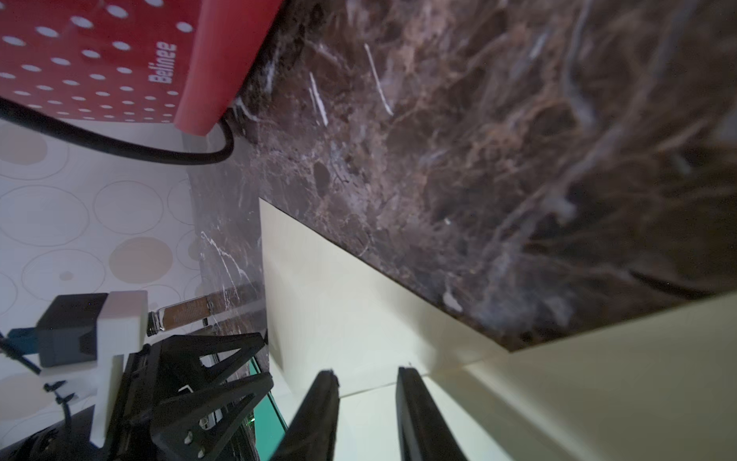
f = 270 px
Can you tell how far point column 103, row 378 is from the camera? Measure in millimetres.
Around 150 millimetres

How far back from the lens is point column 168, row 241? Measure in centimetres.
Around 57.9 centimetres

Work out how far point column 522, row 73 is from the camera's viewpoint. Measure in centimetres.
Around 6.3 centimetres

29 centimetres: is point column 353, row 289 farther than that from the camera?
Nope

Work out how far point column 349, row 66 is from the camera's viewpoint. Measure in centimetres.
Around 10.7 centimetres

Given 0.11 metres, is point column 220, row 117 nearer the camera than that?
Nope

